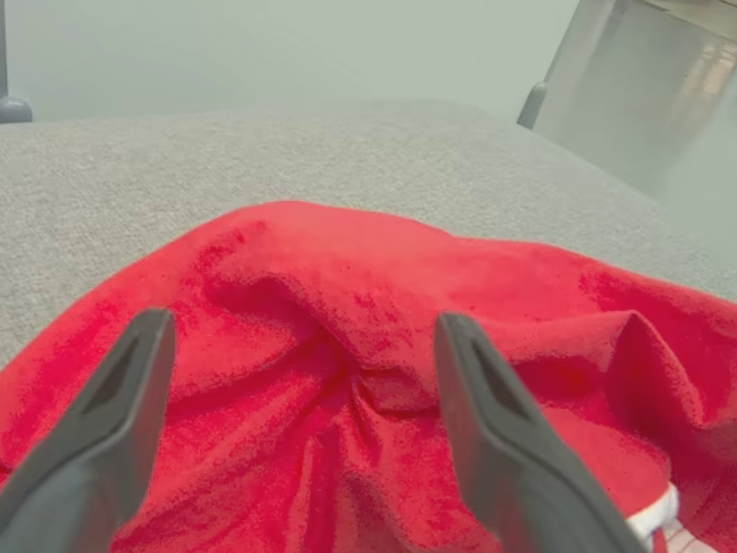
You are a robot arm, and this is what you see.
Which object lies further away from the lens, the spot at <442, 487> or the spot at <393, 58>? the spot at <393, 58>
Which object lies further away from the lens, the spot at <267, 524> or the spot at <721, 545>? the spot at <721, 545>
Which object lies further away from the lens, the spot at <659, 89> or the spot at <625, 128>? the spot at <659, 89>
